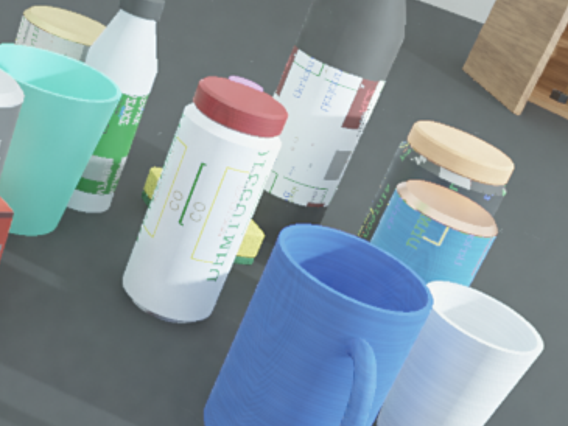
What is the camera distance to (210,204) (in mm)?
499

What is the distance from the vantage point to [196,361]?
50.8cm

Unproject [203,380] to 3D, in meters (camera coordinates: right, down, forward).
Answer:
(-0.046, 0.094, 0.493)

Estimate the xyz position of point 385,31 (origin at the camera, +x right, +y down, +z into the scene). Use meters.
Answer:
(0.074, -0.133, 0.648)

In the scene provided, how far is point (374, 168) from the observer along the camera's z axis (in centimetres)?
102.1

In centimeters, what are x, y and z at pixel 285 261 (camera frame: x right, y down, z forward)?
(0.0, 2.3, 41.4)

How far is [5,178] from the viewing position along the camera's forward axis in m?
0.535

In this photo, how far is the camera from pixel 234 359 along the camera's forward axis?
17.38 inches

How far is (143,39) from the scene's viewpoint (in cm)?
58.8

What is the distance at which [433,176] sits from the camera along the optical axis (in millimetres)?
611

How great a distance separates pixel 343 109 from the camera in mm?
666

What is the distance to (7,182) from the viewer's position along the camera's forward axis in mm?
536
